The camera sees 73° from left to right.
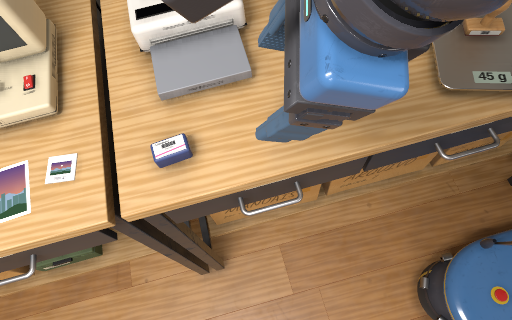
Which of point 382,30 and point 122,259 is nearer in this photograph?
point 382,30

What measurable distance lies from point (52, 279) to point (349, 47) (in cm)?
129.6

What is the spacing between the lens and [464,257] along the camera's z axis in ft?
3.384

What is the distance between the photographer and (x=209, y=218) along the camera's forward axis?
46.76 inches

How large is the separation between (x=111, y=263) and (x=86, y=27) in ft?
2.517

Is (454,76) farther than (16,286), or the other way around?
(16,286)

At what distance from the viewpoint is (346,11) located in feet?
0.451

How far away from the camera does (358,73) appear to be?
0.157m

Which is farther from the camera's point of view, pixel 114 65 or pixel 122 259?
pixel 122 259

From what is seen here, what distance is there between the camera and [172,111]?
2.012 ft

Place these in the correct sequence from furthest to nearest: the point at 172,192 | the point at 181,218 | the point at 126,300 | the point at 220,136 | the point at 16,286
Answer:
the point at 126,300 > the point at 16,286 > the point at 181,218 > the point at 220,136 > the point at 172,192

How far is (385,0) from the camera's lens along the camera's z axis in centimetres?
13.1

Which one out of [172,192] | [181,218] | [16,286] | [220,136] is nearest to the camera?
[172,192]

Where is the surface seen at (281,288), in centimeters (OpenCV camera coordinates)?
(9.5, 47.9, 128.2)

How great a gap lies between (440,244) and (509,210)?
1.033 ft

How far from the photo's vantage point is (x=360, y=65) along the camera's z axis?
0.158 m

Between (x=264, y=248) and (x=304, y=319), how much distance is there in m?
0.289

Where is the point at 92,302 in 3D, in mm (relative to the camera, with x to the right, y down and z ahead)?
(-623, 543, 1310)

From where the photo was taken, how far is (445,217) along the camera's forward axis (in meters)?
1.347

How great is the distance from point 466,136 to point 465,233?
0.825 metres

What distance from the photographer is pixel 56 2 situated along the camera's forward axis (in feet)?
2.480

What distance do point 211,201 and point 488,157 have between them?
3.526ft

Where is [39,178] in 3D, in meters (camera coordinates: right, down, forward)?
(-0.363, 0.031, 0.576)
